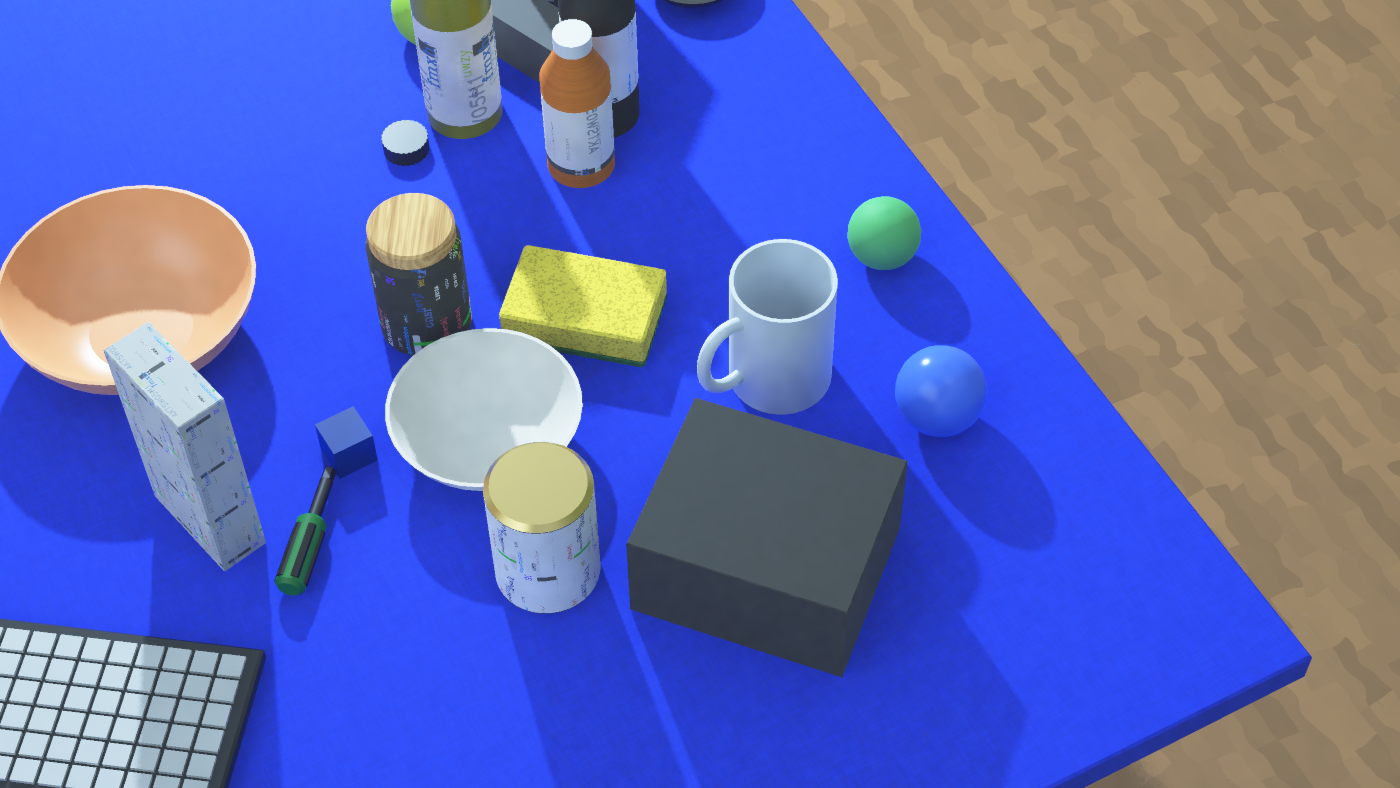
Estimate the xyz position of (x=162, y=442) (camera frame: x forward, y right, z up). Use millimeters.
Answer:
(1526, -360, -33)

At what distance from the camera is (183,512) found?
1.60m

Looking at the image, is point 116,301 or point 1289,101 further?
point 1289,101

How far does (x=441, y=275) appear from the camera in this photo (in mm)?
1649

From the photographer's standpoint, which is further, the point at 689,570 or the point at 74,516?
the point at 74,516

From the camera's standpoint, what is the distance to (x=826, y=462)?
1556 millimetres

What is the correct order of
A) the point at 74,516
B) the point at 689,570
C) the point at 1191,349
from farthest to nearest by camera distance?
the point at 1191,349
the point at 74,516
the point at 689,570

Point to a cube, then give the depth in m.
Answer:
(346, 442), 1.635 m

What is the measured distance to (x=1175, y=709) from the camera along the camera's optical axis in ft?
5.04

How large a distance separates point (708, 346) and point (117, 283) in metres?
0.48

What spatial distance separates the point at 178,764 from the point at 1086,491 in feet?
2.17

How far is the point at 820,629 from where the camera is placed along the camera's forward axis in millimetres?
1513

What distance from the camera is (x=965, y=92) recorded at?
3.08 metres

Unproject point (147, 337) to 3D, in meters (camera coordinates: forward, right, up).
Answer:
(1.513, -0.367, 0.038)

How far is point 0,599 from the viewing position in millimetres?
1595

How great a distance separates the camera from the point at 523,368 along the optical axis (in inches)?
66.39

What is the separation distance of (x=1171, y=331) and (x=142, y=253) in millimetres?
1480

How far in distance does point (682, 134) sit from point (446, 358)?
30.8 cm

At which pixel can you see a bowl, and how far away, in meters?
(480, 403), 1.689 meters
